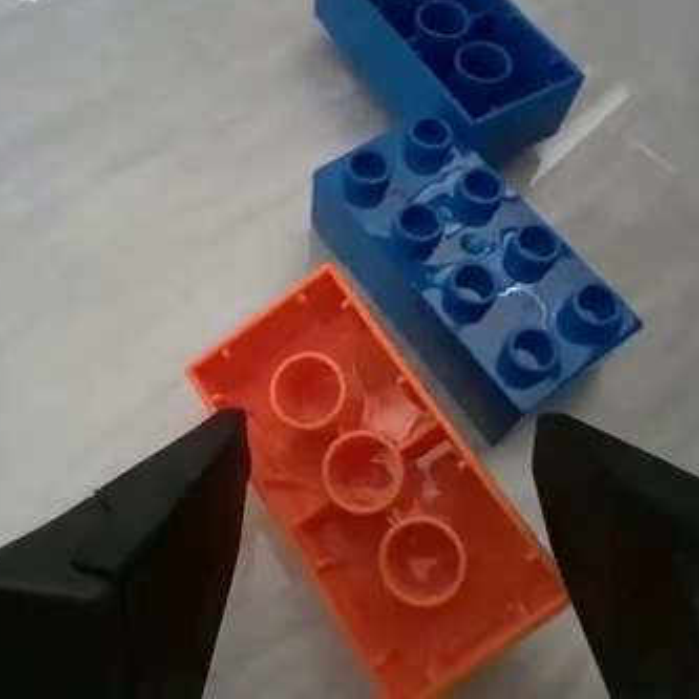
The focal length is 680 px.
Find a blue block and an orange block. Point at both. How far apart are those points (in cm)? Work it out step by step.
Blue block: at (443, 49), depth ≈ 15.3 cm
Orange block: at (431, 565), depth ≈ 10.5 cm
Offset in the image plane ≈ 10.0 cm
Depth offset = 15.3 − 10.5 = 4.8 cm
Straight-line distance = √(offset in the image plane² + depth offset²) = √(10.0² + 4.8²) = 11.1 cm
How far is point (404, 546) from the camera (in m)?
0.106
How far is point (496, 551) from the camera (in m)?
0.106
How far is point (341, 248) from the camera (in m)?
0.149
